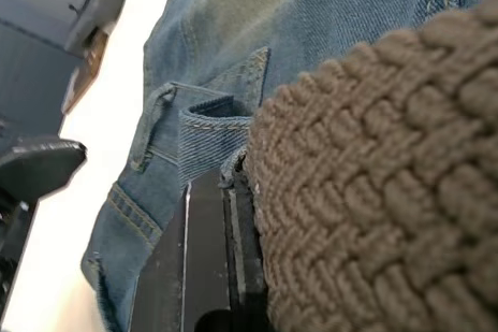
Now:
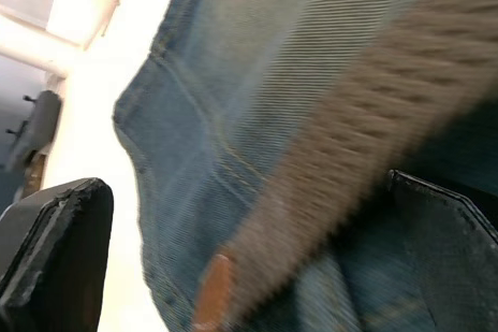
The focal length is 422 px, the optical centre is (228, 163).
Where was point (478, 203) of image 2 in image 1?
on the gripper
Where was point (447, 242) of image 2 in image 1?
on the gripper
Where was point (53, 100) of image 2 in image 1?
out of view
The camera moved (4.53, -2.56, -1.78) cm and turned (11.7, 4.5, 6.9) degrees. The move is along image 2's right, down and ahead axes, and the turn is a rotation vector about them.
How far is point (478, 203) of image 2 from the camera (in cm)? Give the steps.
Match in image 1: it moves with the camera, so can't triangulate
Depth ≈ 6.9 cm
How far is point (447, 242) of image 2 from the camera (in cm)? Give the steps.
Match in image 1: it moves with the camera, so can't triangulate
Depth ≈ 7.4 cm
